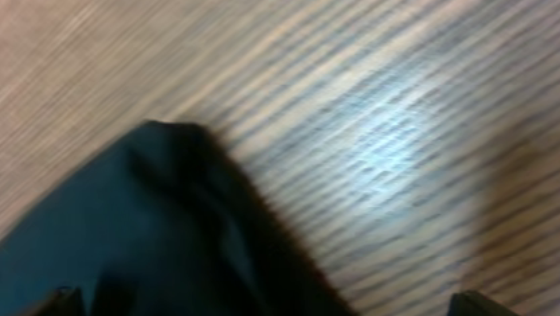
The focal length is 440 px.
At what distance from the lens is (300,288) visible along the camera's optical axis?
13.2cm

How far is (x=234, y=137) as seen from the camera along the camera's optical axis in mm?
148

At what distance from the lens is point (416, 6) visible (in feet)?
0.418

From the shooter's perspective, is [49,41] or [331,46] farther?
[49,41]

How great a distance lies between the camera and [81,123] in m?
0.172

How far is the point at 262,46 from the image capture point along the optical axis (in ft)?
0.474

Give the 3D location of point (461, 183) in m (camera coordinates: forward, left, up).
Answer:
(0.123, -0.050, -0.007)

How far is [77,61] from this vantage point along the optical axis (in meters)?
0.173

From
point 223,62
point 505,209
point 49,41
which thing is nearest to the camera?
point 505,209

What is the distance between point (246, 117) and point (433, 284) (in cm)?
7.7

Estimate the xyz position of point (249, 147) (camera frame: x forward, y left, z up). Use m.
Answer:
(0.146, 0.010, 0.004)

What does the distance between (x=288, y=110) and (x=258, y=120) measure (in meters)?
0.011

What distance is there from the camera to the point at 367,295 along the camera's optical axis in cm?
13.2

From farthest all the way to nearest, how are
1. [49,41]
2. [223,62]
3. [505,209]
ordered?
[49,41], [223,62], [505,209]

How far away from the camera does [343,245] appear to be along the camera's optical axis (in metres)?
0.134

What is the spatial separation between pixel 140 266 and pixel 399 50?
10.2cm

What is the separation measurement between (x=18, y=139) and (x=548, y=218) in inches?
7.80

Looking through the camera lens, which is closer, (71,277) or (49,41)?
(71,277)

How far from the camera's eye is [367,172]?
0.132 m

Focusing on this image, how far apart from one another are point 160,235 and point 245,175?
0.111 ft

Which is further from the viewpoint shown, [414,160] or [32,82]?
[32,82]

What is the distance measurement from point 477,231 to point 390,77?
0.050m

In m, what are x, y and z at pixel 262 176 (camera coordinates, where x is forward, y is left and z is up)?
(0.144, 0.006, -0.006)
